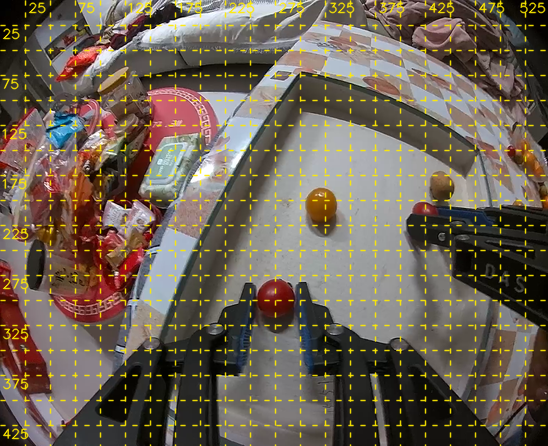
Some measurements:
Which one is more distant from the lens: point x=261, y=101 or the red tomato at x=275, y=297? Point x=261, y=101
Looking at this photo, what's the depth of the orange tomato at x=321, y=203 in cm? 12.9 cm
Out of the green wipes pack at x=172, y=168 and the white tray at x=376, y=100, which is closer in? The white tray
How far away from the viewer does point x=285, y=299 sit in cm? 11.0 cm
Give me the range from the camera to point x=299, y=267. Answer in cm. 13.5 cm
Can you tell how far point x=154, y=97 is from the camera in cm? 52.2 cm
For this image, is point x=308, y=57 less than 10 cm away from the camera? Nope
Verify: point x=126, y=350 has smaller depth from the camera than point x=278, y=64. Yep
